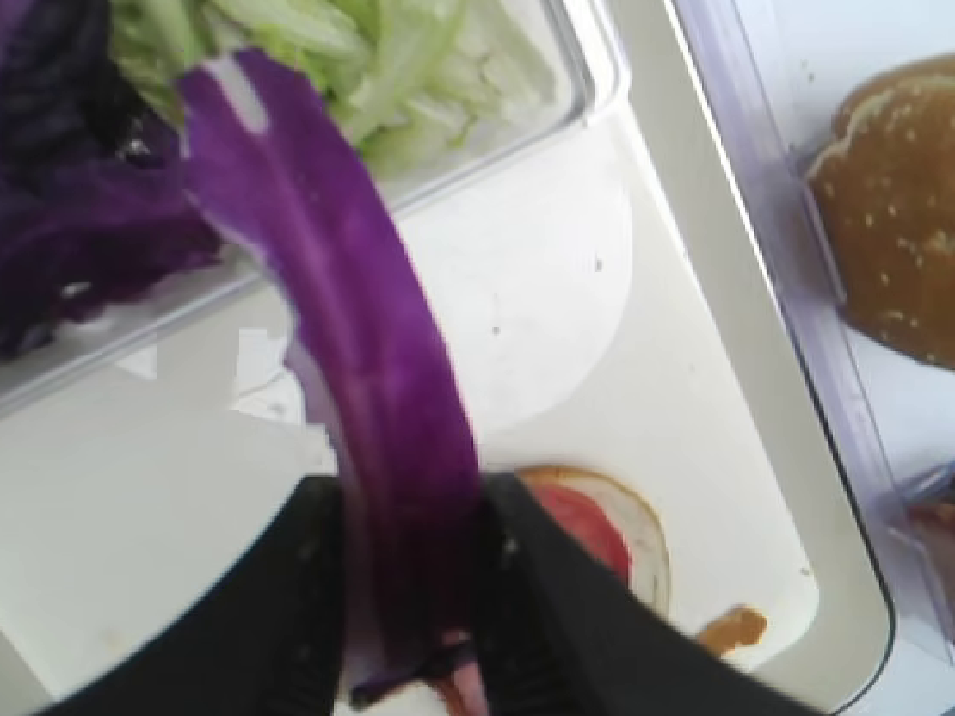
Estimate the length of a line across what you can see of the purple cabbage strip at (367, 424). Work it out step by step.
Real size: about 8.1 cm
Edge pixels: (247, 52), (438, 645)
Size in the image = sqrt((438 - 247)^2 + (645 - 52)^2) = 623 px
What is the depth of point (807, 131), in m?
0.255
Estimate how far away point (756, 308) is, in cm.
26.3
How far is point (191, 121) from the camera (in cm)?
9.9
